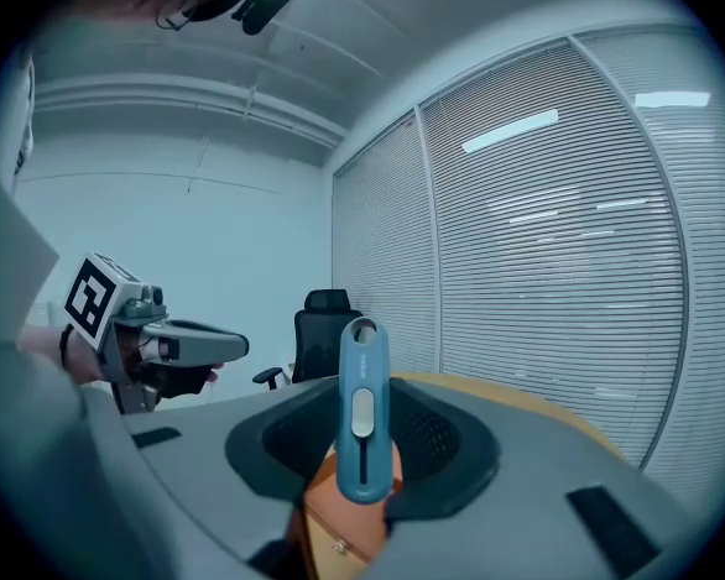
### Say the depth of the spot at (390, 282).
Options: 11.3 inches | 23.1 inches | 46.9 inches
46.9 inches

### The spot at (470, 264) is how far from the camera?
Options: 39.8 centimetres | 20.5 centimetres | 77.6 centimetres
77.6 centimetres

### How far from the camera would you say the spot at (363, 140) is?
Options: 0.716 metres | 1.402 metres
1.402 metres

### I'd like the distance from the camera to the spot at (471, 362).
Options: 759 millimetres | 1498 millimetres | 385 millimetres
759 millimetres

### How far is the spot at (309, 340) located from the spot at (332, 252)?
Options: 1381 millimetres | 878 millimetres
878 millimetres

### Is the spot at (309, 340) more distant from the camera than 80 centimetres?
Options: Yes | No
Yes

